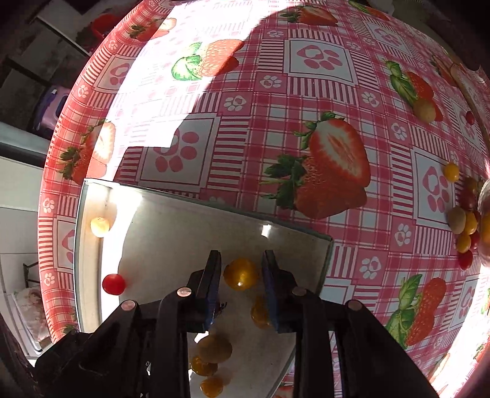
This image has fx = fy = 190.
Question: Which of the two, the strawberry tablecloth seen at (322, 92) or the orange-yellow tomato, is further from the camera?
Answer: The strawberry tablecloth.

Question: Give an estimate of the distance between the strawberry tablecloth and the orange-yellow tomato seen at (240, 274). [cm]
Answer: 16.3 cm.

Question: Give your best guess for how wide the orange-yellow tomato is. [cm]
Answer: 2.2 cm.

